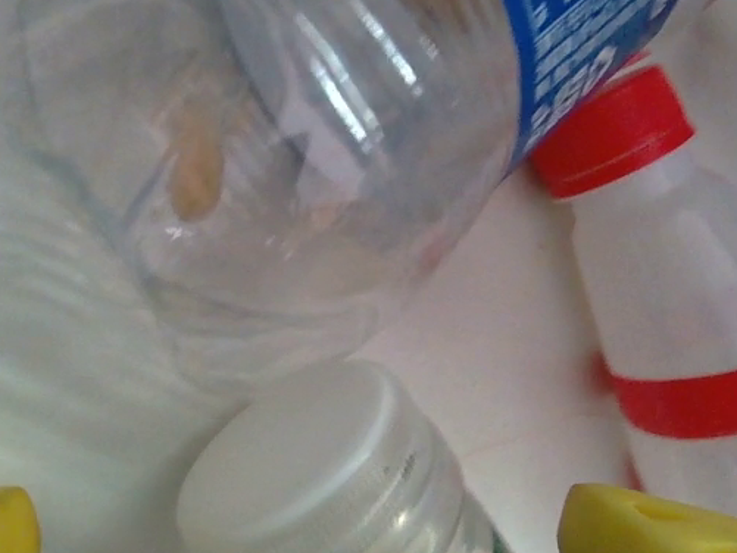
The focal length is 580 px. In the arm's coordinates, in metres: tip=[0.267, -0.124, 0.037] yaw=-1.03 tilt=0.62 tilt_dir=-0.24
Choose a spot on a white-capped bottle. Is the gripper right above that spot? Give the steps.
White-capped bottle: pixel (331, 522)
Where the gripper would land: (297, 515)
Gap right in the image: about -0.004 m
Gap up in the image: about 0.006 m
Image right, in the arm's axes = (cos(yaw), sin(yaw)) = (cos(-1.03), sin(-1.03)) = (0.515, -0.857)
Image up, in the arm's axes = (-sin(yaw), cos(yaw)) = (0.857, 0.515)
Move = gap right * image right + gap up * image up = -0.004 * (0.515, -0.857) + 0.006 * (0.857, 0.515) = (0.003, 0.007) m
Goal = tip + move = (0.267, -0.124) + (0.003, 0.007) = (0.270, -0.117) m
Length of the move = sqrt(0.003^2 + 0.007^2) = 0.008 m
Lined up (within 0.02 m)? 0.008 < 0.02, so yes
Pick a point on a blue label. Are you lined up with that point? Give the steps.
Blue label: pixel (584, 22)
Where the gripper would land: (297, 515)
Gap right in the image: about 0.022 m
Gap up in the image: about 0.068 m
Image right, in the arm's axes = (cos(yaw), sin(yaw)) = (cos(-1.03), sin(-1.03)) = (0.515, -0.857)
Image up, in the arm's axes = (-sin(yaw), cos(yaw)) = (0.857, 0.515)
Move = gap right * image right + gap up * image up = 0.022 * (0.515, -0.857) + 0.068 * (0.857, 0.515) = (0.070, 0.016) m
Goal = tip + move = (0.267, -0.124) + (0.070, 0.016) = (0.337, -0.108) m
Length of the move = sqrt(0.070^2 + 0.016^2) = 0.072 m
Lined up (within 0.02 m)? 0.072 >= 0.02, so no
